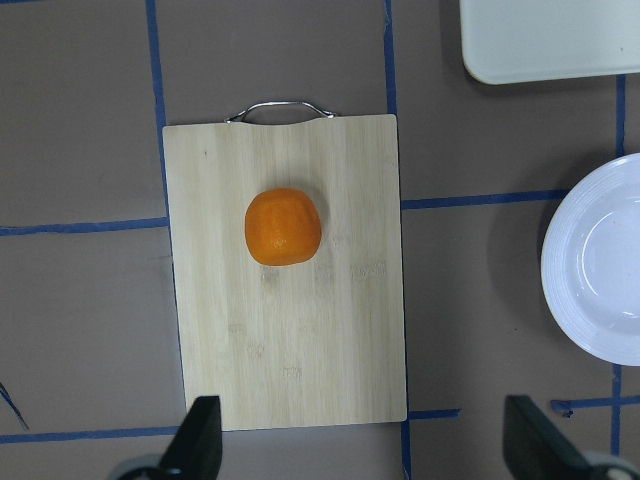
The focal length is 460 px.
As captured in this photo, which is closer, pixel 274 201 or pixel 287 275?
pixel 274 201

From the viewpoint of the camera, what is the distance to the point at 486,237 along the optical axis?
1.638 feet

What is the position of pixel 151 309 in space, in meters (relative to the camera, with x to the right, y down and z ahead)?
(-0.186, 0.074, 0.505)

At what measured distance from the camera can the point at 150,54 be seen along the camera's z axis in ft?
1.56

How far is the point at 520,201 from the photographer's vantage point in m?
0.49

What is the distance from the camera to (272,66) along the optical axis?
18.79 inches

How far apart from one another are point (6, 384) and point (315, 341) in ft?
1.15

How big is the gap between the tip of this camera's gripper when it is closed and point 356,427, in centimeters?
39.2

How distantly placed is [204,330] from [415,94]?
332mm

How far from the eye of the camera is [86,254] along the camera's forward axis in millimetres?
498

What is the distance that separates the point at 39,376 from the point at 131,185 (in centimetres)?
23.9

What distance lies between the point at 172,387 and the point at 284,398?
0.415 ft

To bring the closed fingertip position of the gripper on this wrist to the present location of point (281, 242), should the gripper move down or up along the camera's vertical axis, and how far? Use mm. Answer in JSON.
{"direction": "up", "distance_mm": 57}

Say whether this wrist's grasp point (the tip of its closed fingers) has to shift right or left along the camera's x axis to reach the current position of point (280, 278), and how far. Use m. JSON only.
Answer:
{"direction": "left", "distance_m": 0.057}

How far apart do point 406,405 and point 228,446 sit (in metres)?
0.20

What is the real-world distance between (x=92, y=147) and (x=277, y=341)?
282 mm

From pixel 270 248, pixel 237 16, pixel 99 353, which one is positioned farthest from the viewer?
pixel 99 353

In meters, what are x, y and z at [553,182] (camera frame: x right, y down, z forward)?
(0.246, -0.063, 0.493)

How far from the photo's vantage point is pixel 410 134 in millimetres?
486

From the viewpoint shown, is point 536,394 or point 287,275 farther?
point 536,394

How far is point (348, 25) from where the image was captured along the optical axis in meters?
0.47

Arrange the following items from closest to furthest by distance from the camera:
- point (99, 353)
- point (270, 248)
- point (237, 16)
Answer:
point (270, 248) < point (237, 16) < point (99, 353)

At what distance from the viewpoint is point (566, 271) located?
478 millimetres

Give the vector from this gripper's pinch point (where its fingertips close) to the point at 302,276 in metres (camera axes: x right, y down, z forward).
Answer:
(-0.034, -0.021, 0.326)

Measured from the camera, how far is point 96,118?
48.2 centimetres

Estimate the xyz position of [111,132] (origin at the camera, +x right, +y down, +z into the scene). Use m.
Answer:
(-0.220, -0.114, 0.484)

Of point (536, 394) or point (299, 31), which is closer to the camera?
point (299, 31)
